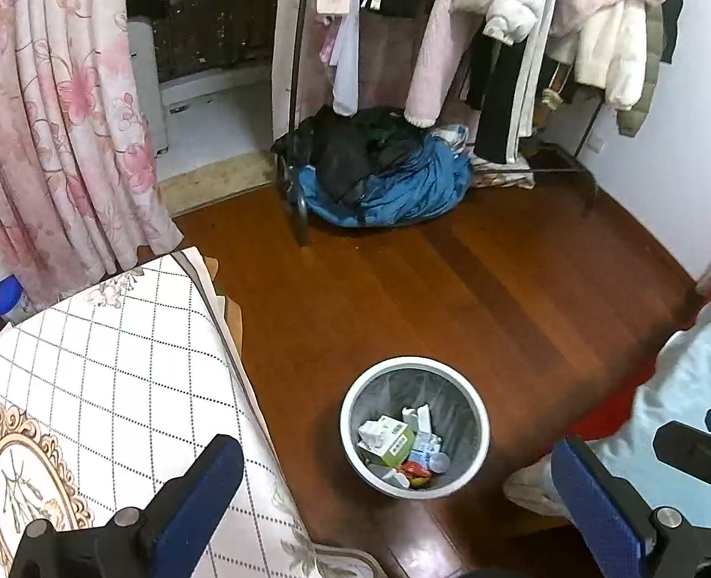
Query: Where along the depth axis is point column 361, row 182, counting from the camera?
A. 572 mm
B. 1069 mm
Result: B
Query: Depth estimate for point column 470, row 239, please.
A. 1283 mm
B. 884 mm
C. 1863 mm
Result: A
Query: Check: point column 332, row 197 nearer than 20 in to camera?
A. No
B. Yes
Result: A
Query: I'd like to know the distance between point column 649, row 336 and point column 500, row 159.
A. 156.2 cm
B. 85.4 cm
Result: B
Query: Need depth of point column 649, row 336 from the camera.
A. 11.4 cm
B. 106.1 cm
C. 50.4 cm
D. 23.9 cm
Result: B
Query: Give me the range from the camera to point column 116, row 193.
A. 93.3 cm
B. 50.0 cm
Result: A
